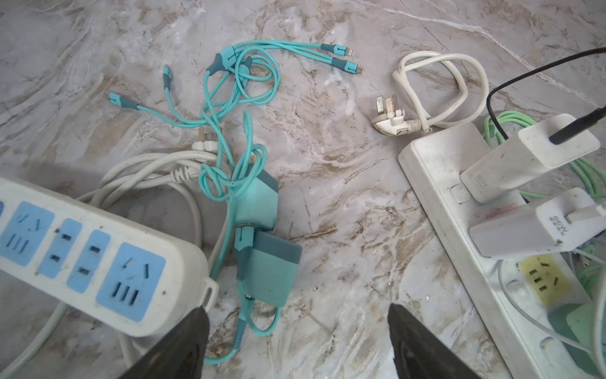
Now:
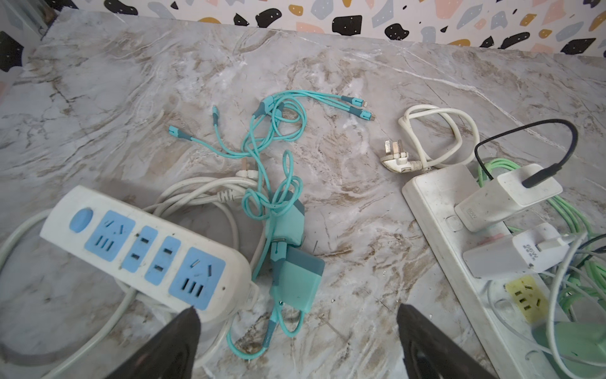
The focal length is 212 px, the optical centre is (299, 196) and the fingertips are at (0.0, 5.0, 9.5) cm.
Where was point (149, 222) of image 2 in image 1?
[72, 213]
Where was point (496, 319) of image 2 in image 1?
[507, 303]
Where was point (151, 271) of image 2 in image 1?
[74, 275]
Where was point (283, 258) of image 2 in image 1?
[249, 246]
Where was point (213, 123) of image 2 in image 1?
[164, 87]
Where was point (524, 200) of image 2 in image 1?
[552, 160]
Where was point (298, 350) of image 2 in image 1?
[276, 347]
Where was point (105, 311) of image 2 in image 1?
[43, 321]
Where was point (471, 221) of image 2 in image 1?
[481, 190]
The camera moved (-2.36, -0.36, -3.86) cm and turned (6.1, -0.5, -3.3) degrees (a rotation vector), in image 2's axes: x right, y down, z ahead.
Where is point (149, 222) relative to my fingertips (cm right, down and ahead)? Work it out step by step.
In image 1: (72, 213)
Lens distortion: small
Without the rotation = (72, 213) rotated by (-6.1, 0.5, 3.3) degrees = (72, 223)
Shift in x = 72 - 149 = -77 px
Pixels from centre = 72 - 299 = -227 px
Depth = (focal length * move right - pixels from centre * move ahead) / shift = (212 * (-2.36) - (-227) * (-3.86)) / (-77) = (-500.32 - 876.22) / (-77) = -1376.54 / (-77) = 17.9 cm
Right of the camera: about -12.6 cm
Down from the camera: about 2.0 cm
From the fingertips = (right, down, depth) - fingertips = (-12.6, 2.0, 17.9) - (0.0, 5.0, 9.5) = (-12.6, -3.0, 8.4) cm
Between the fingers? no
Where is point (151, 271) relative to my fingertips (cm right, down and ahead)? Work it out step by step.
In image 1: (74, 275)
Lens distortion: small
Without the rotation = (74, 275) rotated by (-6.1, 0.5, 3.3) degrees = (63, 287)
Shift in x = 63 - 151 = -88 px
Pixels from centre = 63 - 299 = -236 px
Depth = (focal length * move right - pixels from centre * move ahead) / shift = (212 * (-2.36) - (-236) * (-3.86)) / (-88) = (-500.32 - 910.96) / (-88) = -1411.28 / (-88) = 16.0 cm
Right of the camera: about -11.2 cm
Down from the camera: about 5.3 cm
From the fingertips = (right, down, depth) - fingertips = (-11.2, 5.3, 16.0) - (0.0, 5.0, 9.5) = (-11.2, 0.3, 6.5) cm
Between the fingers? no
